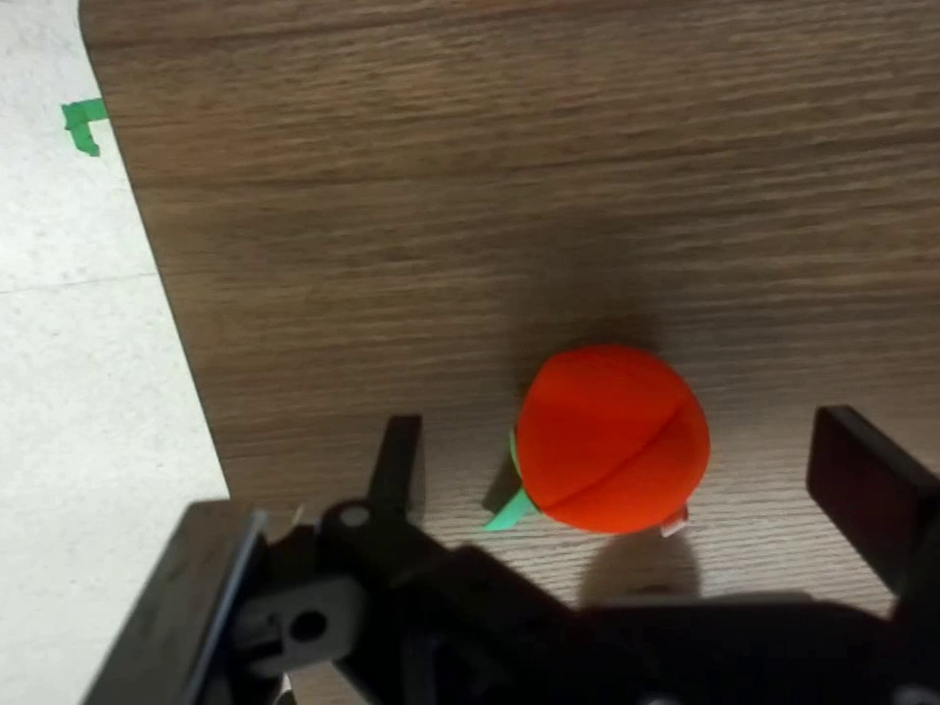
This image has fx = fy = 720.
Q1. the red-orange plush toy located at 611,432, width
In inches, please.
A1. 1.9 inches.

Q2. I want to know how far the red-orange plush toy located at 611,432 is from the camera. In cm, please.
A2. 17.6 centimetres.

